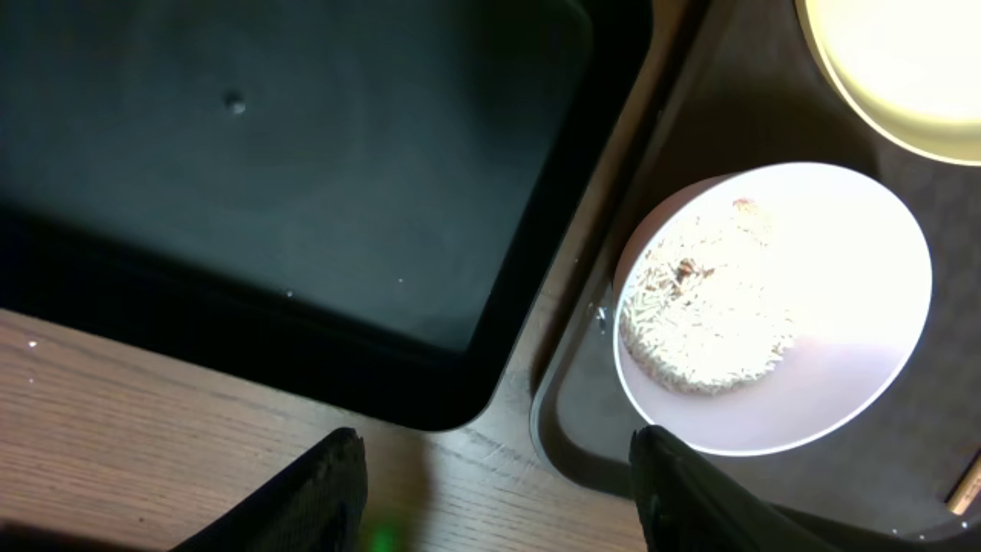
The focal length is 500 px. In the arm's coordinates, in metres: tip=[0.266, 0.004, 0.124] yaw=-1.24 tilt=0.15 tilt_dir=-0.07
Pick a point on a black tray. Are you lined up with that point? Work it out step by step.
Black tray: at (298, 166)
Going straight down, the gripper lands at: (475, 257)
Gap right in the image ≈ -0.074 m
Gap up in the image ≈ 0.039 m
Image right, in the arm's axes = (cos(yaw), sin(yaw)) = (cos(-1.24), sin(-1.24)) = (0.325, -0.946)
Image up, in the arm's axes = (-sin(yaw), cos(yaw)) = (0.946, 0.325)
Move = gap right × image right + gap up × image up = -0.074 × (0.325, -0.946) + 0.039 × (0.946, 0.325) = (0.013, 0.083) m
Target = tip + move = (0.266, 0.004) + (0.013, 0.083) = (0.279, 0.087) m
Distance to move = √(0.013² + 0.083²) = 0.084 m
Lined up (within 0.02 m)? 0.084 ≥ 0.02, so no
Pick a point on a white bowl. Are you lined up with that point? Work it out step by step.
White bowl: at (860, 275)
Going straight down, the gripper lands at: (475, 257)
Gap right in the image ≈ 0.161 m
Gap up in the image ≈ -0.001 m
Image right, in the arm's axes = (cos(yaw), sin(yaw)) = (cos(-1.24), sin(-1.24)) = (0.325, -0.946)
Image up, in the arm's axes = (-sin(yaw), cos(yaw)) = (0.946, 0.325)
Move = gap right × image right + gap up × image up = 0.161 × (0.325, -0.946) + (-0.001) × (0.946, 0.325) = (0.051, -0.153) m
Target = tip + move = (0.266, 0.004) + (0.051, -0.153) = (0.317, -0.149) m
Distance to move = √(0.051² + (-0.153)²) = 0.161 m
Lined up (within 0.02 m)? 0.161 ≥ 0.02, so no
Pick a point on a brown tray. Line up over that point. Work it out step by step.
Brown tray: at (754, 114)
Going straight down, the gripper lands at: (475, 257)
Gap right in the image ≈ 0.116 m
Gap up in the image ≈ 0.063 m
Image right, in the arm's axes = (cos(yaw), sin(yaw)) = (cos(-1.24), sin(-1.24)) = (0.325, -0.946)
Image up, in the arm's axes = (-sin(yaw), cos(yaw)) = (0.946, 0.325)
Move = gap right × image right + gap up × image up = 0.116 × (0.325, -0.946) + 0.063 × (0.946, 0.325) = (0.097, -0.089) m
Target = tip + move = (0.266, 0.004) + (0.097, -0.089) = (0.363, -0.085) m
Distance to move = √(0.097² + (-0.089)²) = 0.132 m
Lined up already (within 0.02 m)? 0.132 ≥ 0.02, so no
